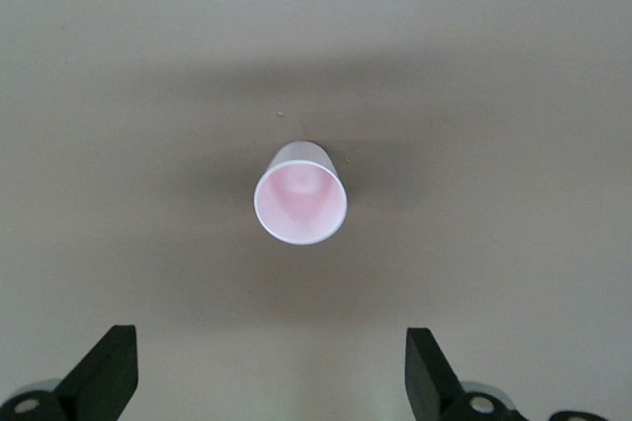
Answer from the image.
(1) Tell me the along-axis distance from the gripper's tips to the pink cup. In cm, please.
Solution: 28.3
(2) How far left/right must the TCP travel to sit in line with the pink cup? In cm, please. Use signs: + is right.
Solution: 0.8
(3) What vertical offset, in the gripper frame, lies between the pink cup and the gripper's approach axis? In cm, please. Positive means up.
Solution: 0.9
